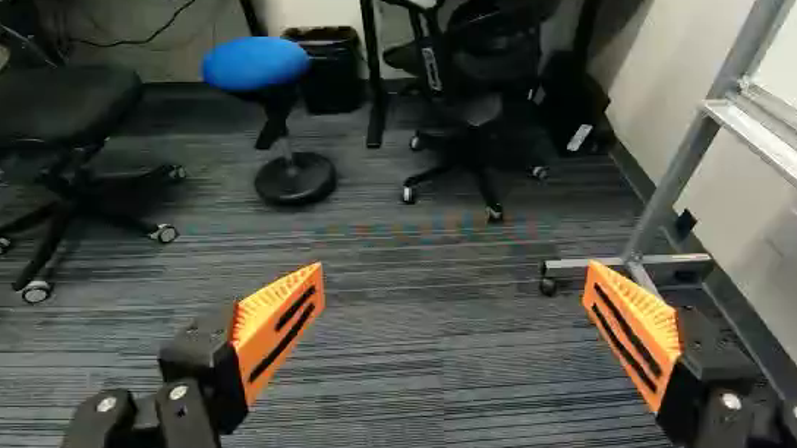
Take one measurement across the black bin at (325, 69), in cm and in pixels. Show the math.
Physical size ≈ 45.8 cm
Edge pixels: (321, 26), (330, 114)
Size in pixels = √((330 - 321)² + (114 - 26)²) = 88 px
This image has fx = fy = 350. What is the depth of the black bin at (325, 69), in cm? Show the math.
Depth = focal length × physical size / size in pixels = 350 × 45.8 / 88 = 182.2 cm
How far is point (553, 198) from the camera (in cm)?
147.1
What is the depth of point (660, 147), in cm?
136.1
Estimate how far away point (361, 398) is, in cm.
89.1
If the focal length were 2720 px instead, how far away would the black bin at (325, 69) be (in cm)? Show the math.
Depth = focal length × physical size / size in pixels = 2720 × 45.8 / 88 = 1415.6 cm
